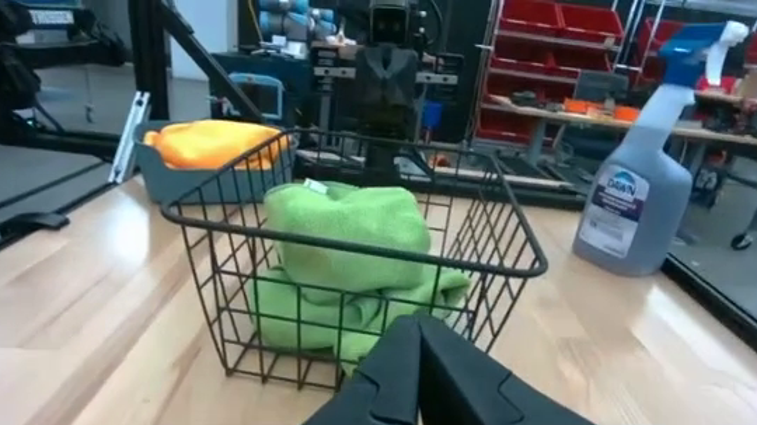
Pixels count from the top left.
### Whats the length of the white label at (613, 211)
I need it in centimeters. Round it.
9 cm

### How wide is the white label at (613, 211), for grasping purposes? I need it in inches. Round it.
2 in

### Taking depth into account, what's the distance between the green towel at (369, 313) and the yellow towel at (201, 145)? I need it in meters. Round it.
0.37 m

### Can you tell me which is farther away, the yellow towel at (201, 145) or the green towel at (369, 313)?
The yellow towel

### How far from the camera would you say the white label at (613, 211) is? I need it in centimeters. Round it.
52 cm

